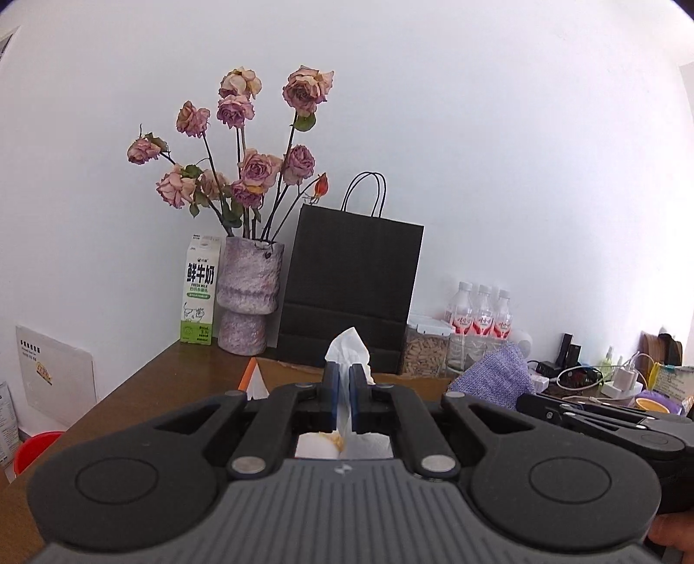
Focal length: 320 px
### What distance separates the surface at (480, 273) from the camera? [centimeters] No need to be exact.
77 centimeters

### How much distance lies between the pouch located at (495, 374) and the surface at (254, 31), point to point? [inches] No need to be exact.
37 inches

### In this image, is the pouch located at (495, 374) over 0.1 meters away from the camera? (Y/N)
Y

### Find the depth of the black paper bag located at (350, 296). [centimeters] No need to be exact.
64 centimeters

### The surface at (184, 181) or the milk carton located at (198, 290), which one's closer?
the surface at (184, 181)

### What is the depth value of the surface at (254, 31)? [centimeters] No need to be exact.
64 centimeters

